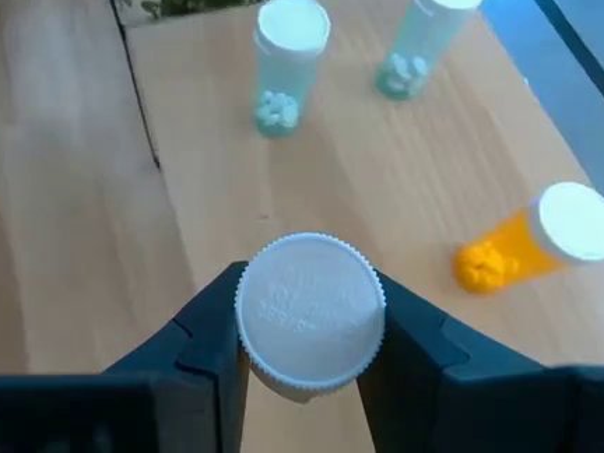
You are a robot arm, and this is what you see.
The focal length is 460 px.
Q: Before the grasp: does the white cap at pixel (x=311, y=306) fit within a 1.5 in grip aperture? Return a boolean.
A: true
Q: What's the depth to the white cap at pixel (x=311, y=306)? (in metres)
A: 0.08
